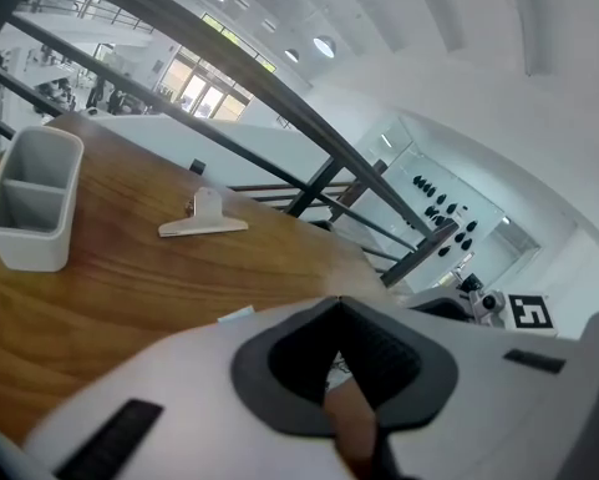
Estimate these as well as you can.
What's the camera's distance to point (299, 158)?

219cm

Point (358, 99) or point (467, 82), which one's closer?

point (467, 82)

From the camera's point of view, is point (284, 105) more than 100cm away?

nope

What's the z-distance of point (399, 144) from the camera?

369cm

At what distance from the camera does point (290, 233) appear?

52cm

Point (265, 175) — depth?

227cm

